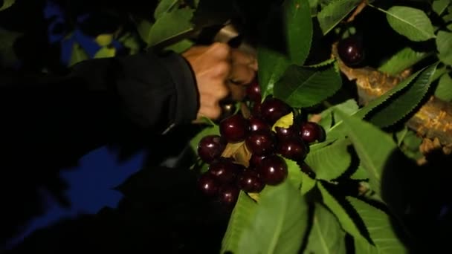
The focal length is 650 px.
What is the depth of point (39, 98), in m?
0.658
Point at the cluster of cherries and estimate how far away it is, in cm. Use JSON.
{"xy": [258, 147], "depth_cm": 58.2}
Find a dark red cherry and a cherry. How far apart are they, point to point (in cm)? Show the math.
Dark red cherry: at (293, 148), depth: about 56.9 cm
Cherry: at (273, 170), depth: about 55.7 cm
Difference in the image plane: about 2.6 cm
Depth difference = 56.9 - 55.7 = 1.2 cm
Straight-line distance = sqrt(difference in the image plane^2 + depth difference^2) = sqrt(2.6^2 + 1.2^2) = 2.9 cm
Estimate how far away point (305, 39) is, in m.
0.572
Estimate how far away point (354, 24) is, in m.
0.697
